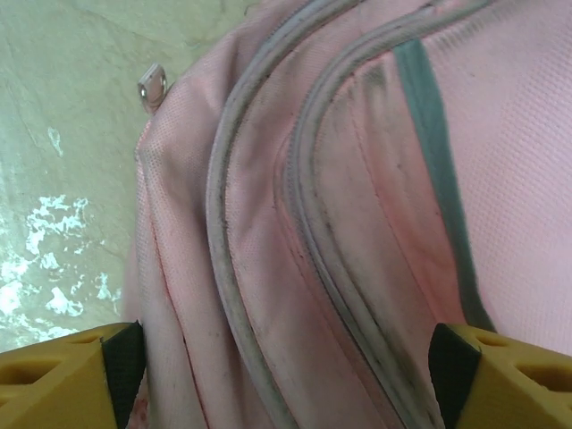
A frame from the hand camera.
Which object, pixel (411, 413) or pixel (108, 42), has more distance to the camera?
pixel (108, 42)

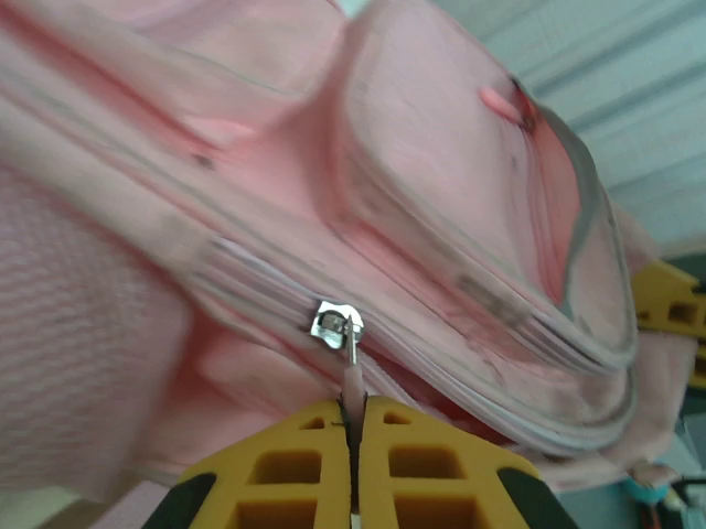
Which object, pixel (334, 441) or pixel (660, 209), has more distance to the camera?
pixel (660, 209)

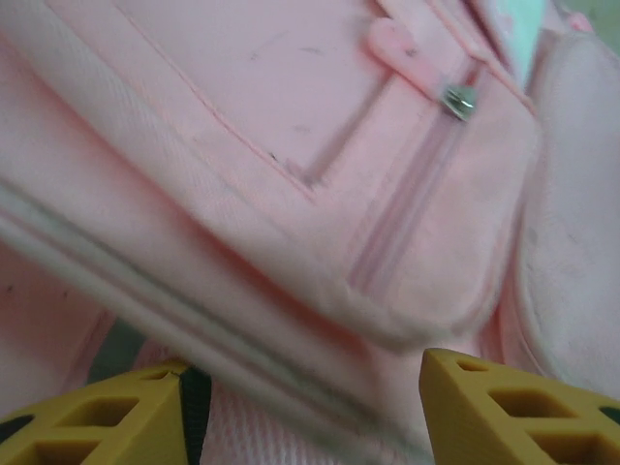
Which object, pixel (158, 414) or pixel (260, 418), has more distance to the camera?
pixel (260, 418)

